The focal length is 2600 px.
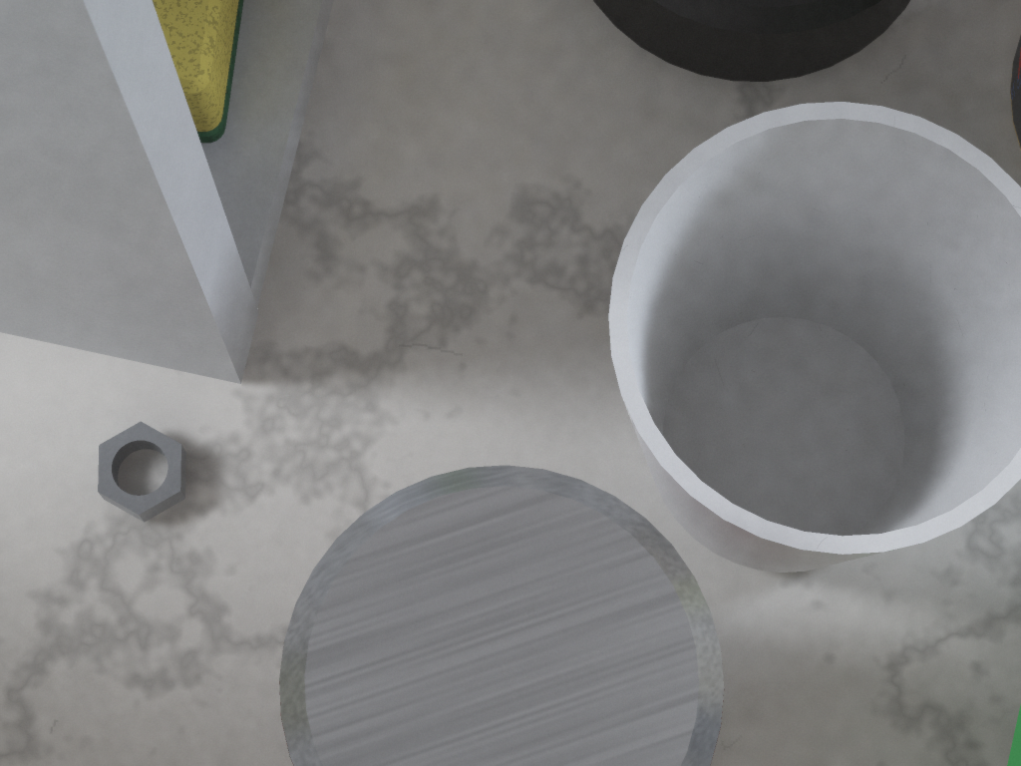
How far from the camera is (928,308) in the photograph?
48.0 centimetres

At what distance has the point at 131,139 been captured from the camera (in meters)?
0.37

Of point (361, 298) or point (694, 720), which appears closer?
point (694, 720)

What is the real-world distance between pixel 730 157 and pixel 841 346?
0.09 meters

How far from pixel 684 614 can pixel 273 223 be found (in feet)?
0.55

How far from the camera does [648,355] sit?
46.9 cm

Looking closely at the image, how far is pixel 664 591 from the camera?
1.261 ft

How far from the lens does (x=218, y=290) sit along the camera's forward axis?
0.47 metres

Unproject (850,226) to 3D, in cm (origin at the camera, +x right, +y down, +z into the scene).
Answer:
(6.2, -2.8, 47.3)

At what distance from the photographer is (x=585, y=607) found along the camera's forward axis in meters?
0.38

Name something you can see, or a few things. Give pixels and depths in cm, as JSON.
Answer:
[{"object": "nut", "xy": [130, 445], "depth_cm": 50.7}]

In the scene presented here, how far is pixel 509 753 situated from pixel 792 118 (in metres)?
0.12

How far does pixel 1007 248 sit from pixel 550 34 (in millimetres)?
130

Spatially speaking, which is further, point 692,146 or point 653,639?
point 692,146

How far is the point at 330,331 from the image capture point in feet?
1.70

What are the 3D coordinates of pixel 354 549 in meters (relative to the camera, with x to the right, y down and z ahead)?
(-0.023, 0.025, 0.386)

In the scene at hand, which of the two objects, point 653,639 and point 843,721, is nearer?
point 653,639

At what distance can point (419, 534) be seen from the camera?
0.39m
